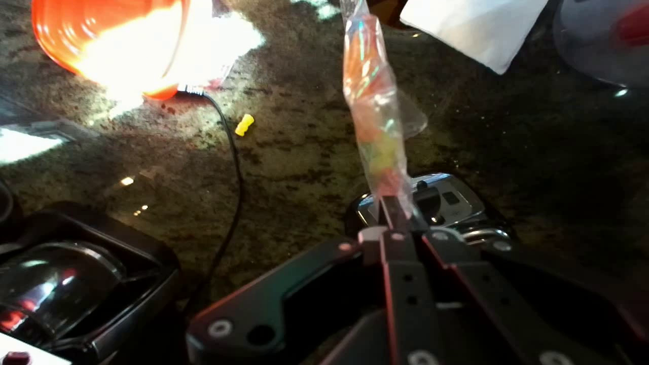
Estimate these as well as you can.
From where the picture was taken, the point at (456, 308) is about four inches away.
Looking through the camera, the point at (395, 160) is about six inches away.
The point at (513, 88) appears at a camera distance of twenty inches.
